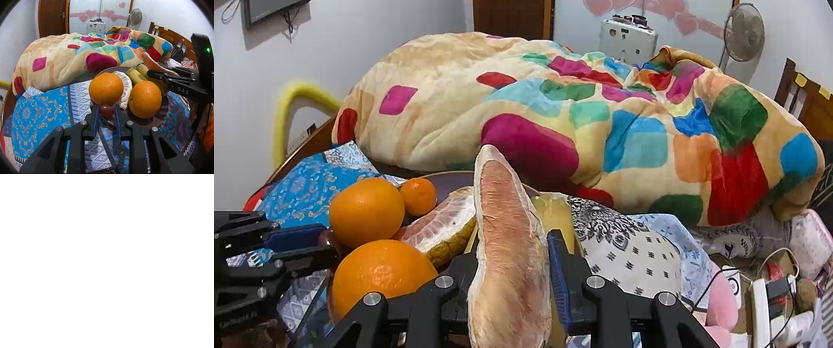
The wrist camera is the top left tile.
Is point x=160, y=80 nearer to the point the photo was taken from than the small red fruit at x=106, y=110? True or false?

False

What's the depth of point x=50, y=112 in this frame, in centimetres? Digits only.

14.2

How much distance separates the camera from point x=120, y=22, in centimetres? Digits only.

159.1

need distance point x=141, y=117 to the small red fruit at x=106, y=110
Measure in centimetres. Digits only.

6.0

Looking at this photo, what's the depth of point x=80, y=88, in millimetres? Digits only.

200

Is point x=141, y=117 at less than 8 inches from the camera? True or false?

True

